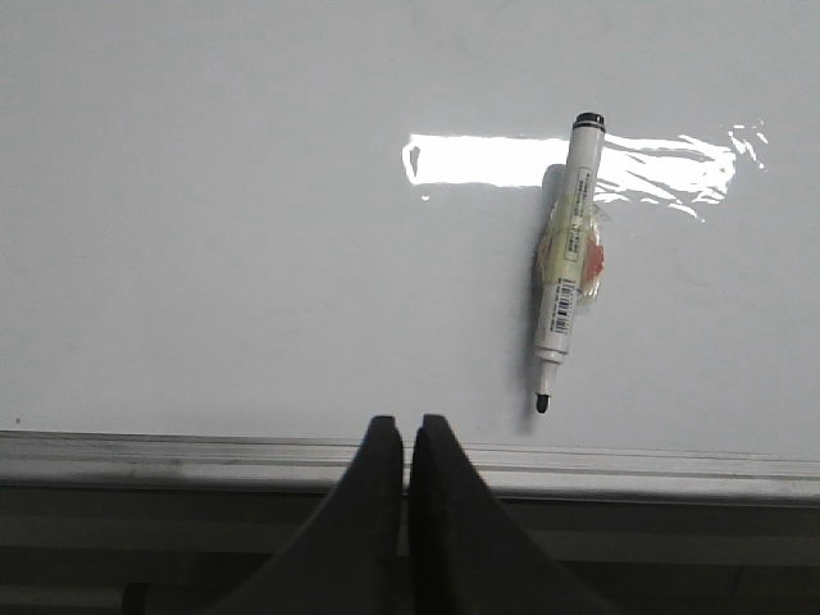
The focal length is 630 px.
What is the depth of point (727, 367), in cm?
29.7
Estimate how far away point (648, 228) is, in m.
0.311
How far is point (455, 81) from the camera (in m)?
0.326
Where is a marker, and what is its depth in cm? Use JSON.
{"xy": [568, 231], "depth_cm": 28.2}
